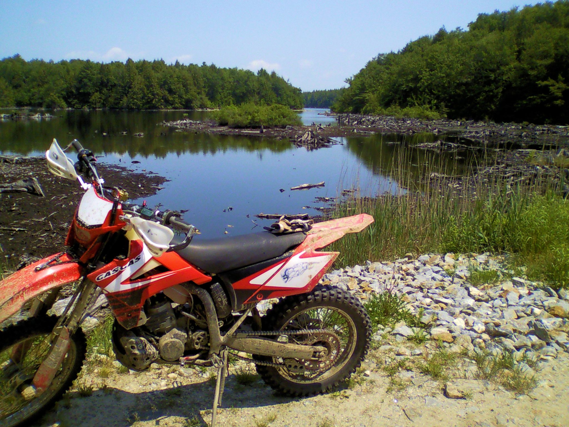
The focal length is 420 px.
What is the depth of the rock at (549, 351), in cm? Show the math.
Endpoints: (540, 349), (557, 353)
Physical span ≈ 14.0 cm
Apparent span = √((557 − 540)² + (353 − 349)²) = 17 px
Distance from the camera = focal length × physical span ÷ apparent span = 420 × 14.0 ÷ 17 = 345.9 cm
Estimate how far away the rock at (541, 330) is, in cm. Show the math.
Endpoints: (531, 320), (548, 342)
Physical span ≈ 23.9 cm
Apparent span = √((548 − 531)² + (342 − 320)²) = 28 px
Distance from the camera = focal length × physical span ÷ apparent span = 420 × 23.9 ÷ 28 = 358.5 cm
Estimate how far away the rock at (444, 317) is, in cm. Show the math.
Endpoints: (437, 315), (454, 318)
Physical span ≈ 16.3 cm
Apparent span = √((454 − 437)² + (318 − 315)²) = 17 px
Distance from the camera = focal length × physical span ÷ apparent span = 420 × 16.3 ÷ 17 = 402.7 cm
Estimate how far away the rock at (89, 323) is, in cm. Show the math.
Endpoints: (82, 330), (97, 319)
Physical span ≈ 17.8 cm
Apparent span = √((97 − 82)² + (330 − 319)²) = 19 px
Distance from the camera = focal length × physical span ÷ apparent span = 420 × 17.8 ÷ 19 = 393.5 cm
